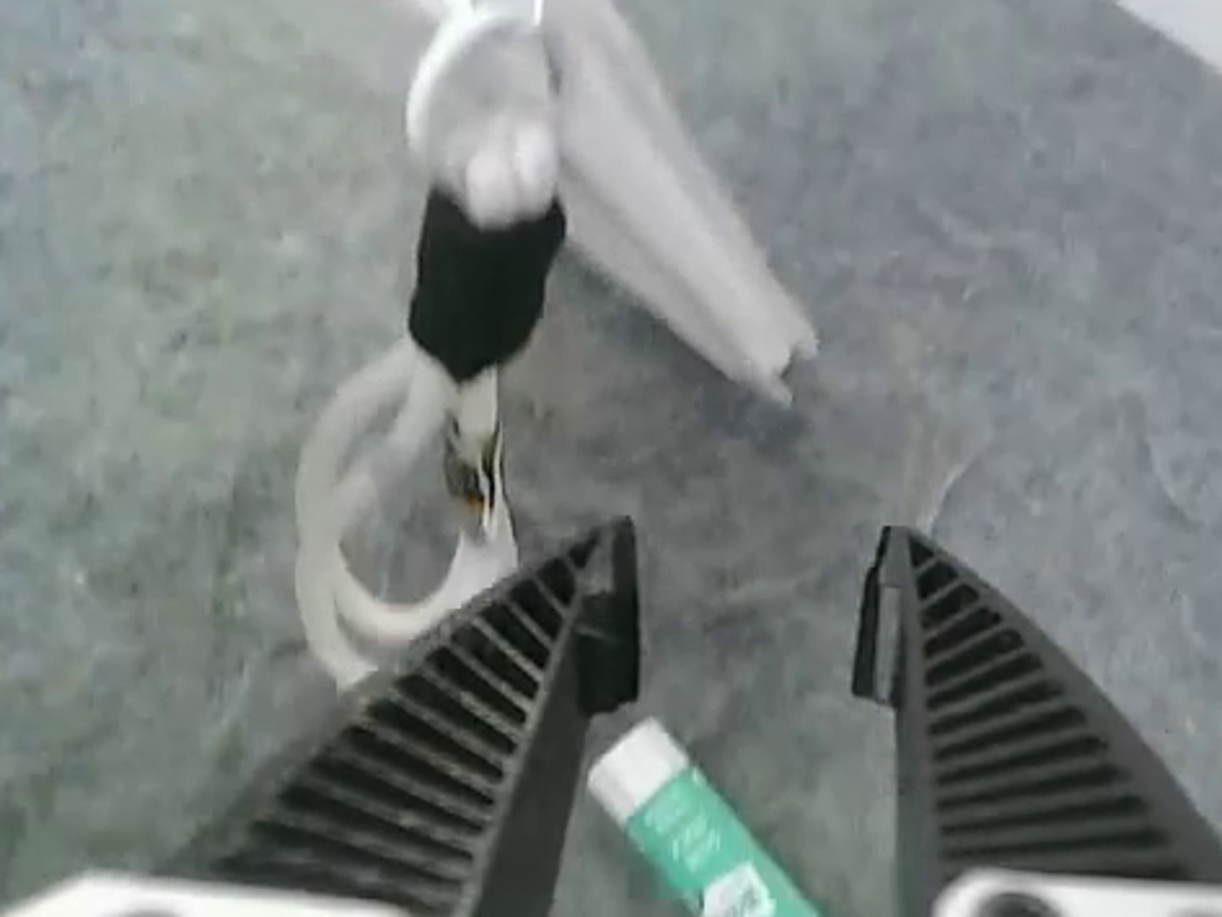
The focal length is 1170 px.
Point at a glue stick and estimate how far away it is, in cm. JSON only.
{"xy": [687, 848], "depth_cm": 24.4}
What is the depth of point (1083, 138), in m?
0.382
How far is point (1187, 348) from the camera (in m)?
0.341
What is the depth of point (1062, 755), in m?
0.090
